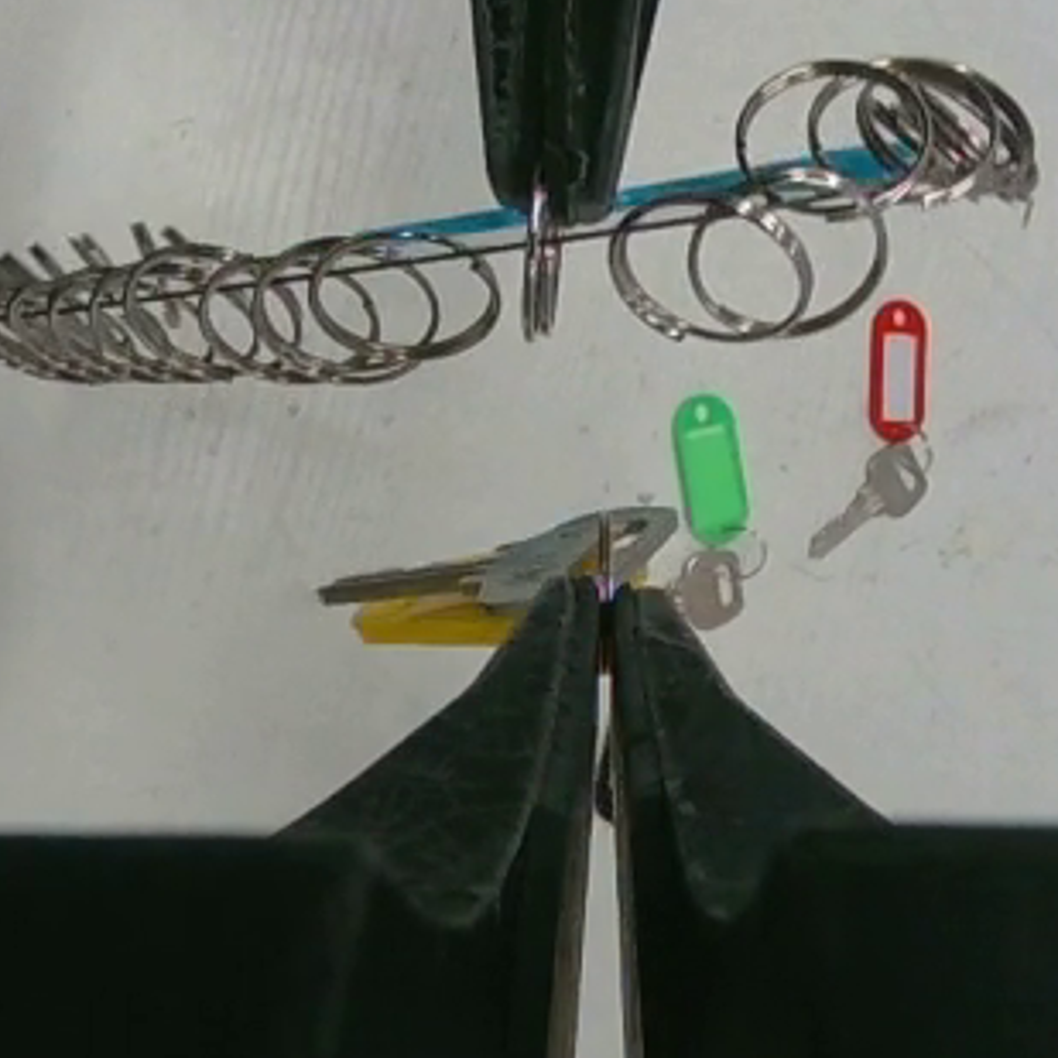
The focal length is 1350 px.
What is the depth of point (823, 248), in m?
0.451
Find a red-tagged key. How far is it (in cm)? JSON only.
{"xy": [898, 323], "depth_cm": 46.6}
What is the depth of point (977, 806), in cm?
49.4
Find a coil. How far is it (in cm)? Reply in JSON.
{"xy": [368, 306], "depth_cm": 38.1}
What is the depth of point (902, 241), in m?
0.466
